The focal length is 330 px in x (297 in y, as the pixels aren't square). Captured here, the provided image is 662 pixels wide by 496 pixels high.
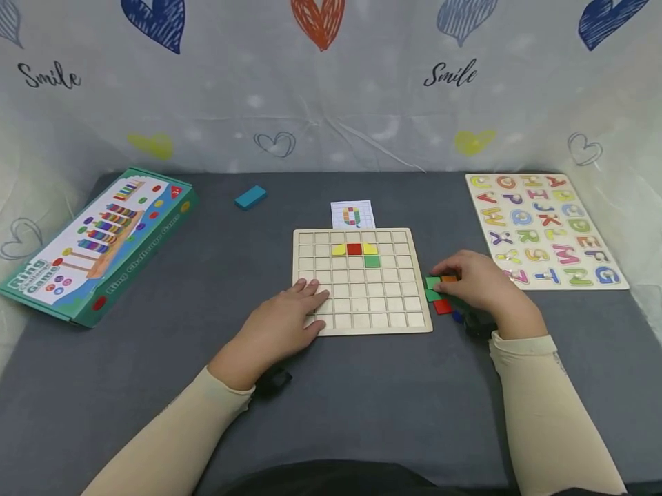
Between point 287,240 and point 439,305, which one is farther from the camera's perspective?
point 287,240

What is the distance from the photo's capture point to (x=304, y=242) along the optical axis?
604mm

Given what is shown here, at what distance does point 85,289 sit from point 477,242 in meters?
0.658

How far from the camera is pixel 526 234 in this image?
2.019 feet

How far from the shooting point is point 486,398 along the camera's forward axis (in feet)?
1.537

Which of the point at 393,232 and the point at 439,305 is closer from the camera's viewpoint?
the point at 439,305

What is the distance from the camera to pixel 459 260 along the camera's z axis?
1.678 feet

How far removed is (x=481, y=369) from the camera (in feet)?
1.603

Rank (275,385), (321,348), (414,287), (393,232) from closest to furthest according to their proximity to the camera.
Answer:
(275,385)
(321,348)
(414,287)
(393,232)

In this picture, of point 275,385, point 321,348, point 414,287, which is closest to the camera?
point 275,385

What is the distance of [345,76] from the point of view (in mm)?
514

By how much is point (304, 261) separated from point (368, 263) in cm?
11.4

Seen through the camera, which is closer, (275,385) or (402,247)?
(275,385)

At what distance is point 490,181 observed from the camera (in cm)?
68.2

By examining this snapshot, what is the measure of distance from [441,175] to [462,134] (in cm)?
11.7

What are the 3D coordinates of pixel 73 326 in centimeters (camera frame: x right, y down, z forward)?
(-40.1, 13.6, 50.8)

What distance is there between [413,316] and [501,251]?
225 millimetres

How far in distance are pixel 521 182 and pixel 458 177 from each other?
12.6 centimetres

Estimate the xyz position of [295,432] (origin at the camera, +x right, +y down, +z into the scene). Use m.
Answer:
(-0.046, 0.267, 0.427)

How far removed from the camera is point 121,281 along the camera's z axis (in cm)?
53.5

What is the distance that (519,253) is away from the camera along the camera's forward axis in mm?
596

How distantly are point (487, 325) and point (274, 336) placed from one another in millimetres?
314

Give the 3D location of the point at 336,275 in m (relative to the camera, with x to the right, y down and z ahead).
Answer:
(0.010, 0.053, 0.570)
